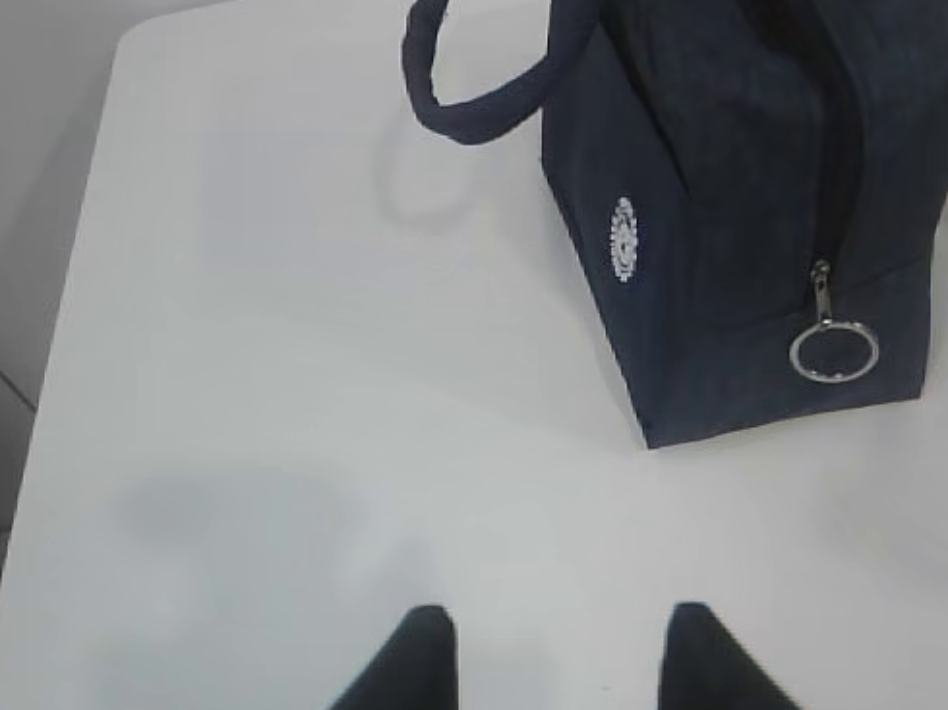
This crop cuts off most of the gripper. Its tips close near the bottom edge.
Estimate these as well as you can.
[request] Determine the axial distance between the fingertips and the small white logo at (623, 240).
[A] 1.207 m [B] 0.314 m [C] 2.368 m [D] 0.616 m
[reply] [B] 0.314 m
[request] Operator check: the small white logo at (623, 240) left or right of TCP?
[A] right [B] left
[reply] [A] right
